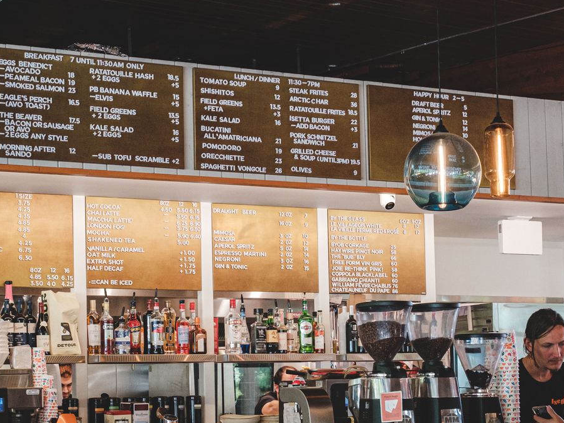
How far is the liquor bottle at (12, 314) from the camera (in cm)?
553.5
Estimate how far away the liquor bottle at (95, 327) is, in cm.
587.5
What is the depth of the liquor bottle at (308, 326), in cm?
639.8
